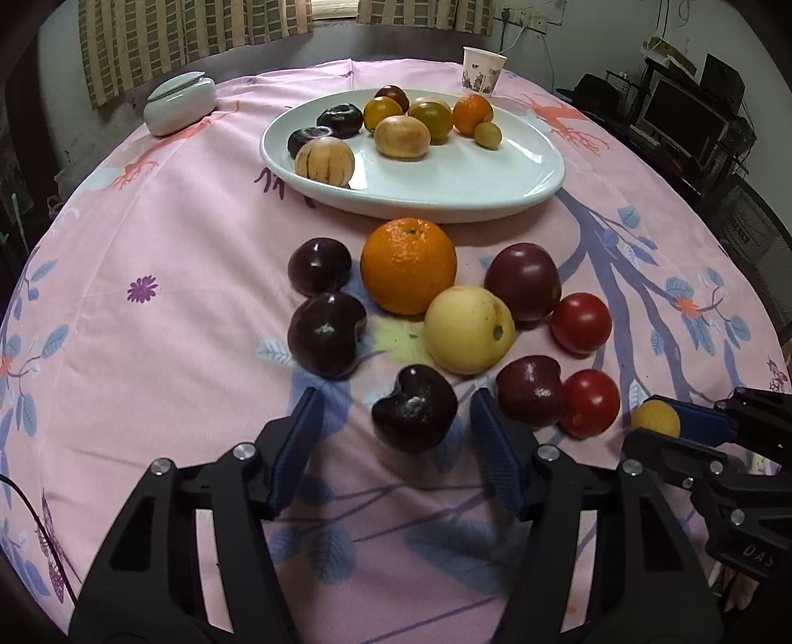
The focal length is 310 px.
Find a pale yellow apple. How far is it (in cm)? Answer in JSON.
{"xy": [468, 329], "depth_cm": 11.2}
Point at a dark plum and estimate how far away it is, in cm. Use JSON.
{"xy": [414, 408], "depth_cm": 10.3}
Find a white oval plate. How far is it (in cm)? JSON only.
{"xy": [504, 168], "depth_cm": 23.6}
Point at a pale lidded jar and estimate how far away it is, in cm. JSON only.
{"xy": [180, 101], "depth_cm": 29.7}
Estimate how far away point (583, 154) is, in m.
0.286
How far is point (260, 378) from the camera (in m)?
0.127
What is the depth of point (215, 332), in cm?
13.9
